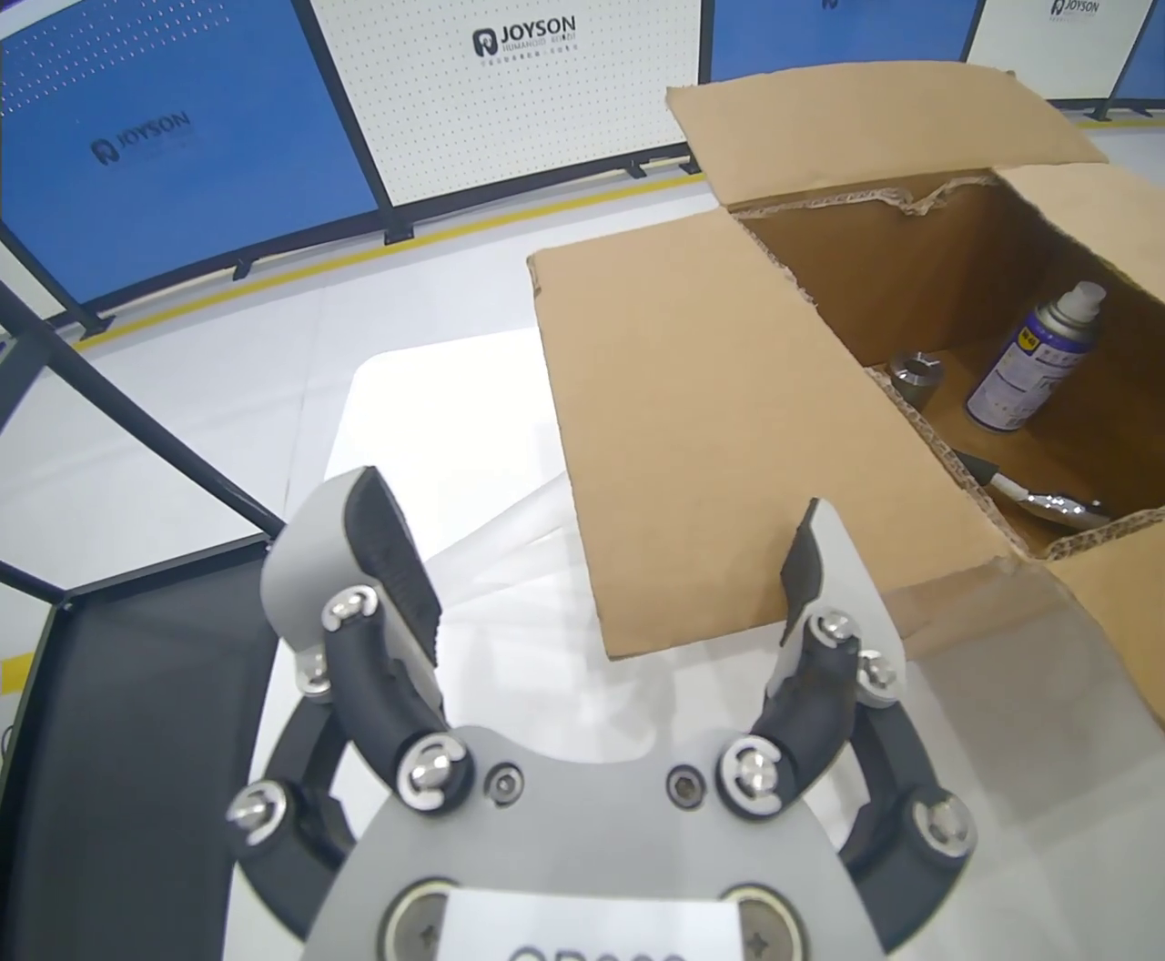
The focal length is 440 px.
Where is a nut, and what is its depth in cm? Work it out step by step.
Location: (916, 374)
Opposite edges: (892, 362), (935, 389)
Apparent span = √((935 - 892)² + (389 - 362)²) = 51 px
Physical span ≈ 3.3 cm
Depth = focal length · physical span / apparent span = 440 · 3.3 / 51 = 28.5 cm
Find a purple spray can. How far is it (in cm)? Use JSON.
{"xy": [1038, 363], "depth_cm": 25.7}
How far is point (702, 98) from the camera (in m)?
0.279
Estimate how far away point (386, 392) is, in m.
0.426
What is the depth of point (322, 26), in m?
1.377
